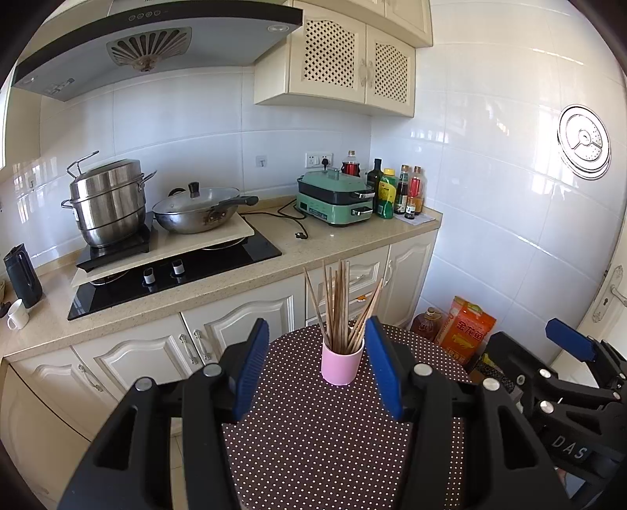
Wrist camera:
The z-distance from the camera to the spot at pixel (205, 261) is 70.8 cm.
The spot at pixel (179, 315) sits 57.2 cm from the camera.
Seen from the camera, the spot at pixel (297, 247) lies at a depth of 81.4 cm.
